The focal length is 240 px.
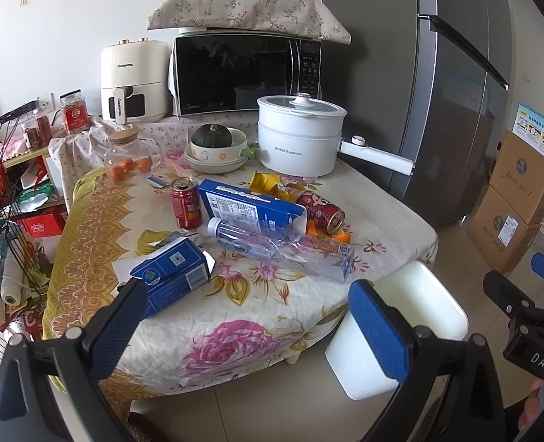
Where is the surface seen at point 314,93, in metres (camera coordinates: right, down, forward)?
(0.147, -0.414, 0.695)

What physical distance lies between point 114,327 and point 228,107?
0.703 m

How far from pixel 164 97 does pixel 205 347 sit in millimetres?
737

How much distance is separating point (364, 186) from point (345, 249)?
1.136ft

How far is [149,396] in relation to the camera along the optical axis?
0.274m

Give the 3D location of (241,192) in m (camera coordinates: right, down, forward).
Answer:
(-0.047, -0.044, 0.366)

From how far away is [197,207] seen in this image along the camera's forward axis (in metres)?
0.406

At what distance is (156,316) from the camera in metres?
0.274

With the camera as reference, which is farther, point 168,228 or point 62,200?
point 62,200

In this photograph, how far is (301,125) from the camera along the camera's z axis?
499mm

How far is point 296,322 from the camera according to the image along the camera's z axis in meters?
0.302

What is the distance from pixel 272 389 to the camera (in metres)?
0.460

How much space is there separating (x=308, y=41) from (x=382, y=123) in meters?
0.351

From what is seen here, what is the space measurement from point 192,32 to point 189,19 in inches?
2.24

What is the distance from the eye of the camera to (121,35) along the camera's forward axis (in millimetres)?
592

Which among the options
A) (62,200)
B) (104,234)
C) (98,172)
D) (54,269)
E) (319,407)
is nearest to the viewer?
(54,269)

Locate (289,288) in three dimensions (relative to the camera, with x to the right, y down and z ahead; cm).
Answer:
(2.7, 9.7, 33.5)

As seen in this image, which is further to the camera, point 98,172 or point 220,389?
point 98,172

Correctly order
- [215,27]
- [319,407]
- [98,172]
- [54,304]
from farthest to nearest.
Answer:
[98,172], [215,27], [319,407], [54,304]

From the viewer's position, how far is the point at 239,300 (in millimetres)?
314

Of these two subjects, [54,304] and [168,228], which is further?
[168,228]

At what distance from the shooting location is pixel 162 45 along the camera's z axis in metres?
0.535

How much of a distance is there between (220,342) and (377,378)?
29.4 centimetres
